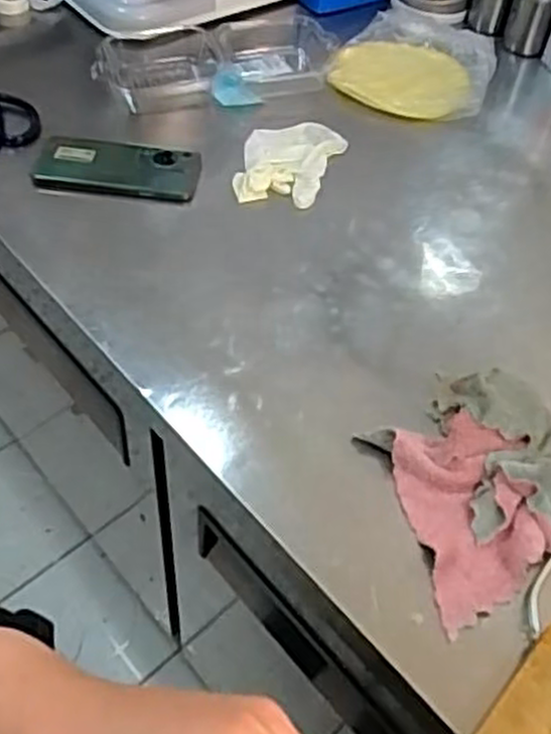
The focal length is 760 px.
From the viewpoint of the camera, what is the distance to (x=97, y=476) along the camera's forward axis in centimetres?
142.7

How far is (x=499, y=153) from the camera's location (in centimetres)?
86.5

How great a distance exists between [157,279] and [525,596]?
411 millimetres

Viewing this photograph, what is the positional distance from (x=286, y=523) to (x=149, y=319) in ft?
0.73

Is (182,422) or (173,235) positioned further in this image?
(173,235)

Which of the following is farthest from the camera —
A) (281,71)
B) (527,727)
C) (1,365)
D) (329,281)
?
(1,365)

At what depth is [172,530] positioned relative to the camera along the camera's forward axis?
732 mm

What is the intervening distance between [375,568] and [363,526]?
0.03 m

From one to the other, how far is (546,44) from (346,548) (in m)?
0.77

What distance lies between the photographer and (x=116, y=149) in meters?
0.81

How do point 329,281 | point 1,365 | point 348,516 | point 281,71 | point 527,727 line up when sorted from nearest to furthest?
point 527,727, point 348,516, point 329,281, point 281,71, point 1,365

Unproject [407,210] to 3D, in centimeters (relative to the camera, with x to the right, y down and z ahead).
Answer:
(14.2, -16.8, 79.6)

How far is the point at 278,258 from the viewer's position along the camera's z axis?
74.3 cm

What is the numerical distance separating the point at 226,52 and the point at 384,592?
0.71m

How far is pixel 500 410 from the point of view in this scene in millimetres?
618

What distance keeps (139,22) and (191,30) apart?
2.63 inches

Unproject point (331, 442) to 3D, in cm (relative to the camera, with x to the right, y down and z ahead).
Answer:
(4.6, 5.9, 62.9)

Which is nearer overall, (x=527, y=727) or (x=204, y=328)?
(x=527, y=727)

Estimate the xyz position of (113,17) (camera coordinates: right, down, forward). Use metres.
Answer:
(-0.212, -0.455, 0.954)

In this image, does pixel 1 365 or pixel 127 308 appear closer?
pixel 127 308

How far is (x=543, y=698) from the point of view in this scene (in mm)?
504

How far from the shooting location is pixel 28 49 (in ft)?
3.27

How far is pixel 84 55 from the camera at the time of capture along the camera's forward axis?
99.3cm
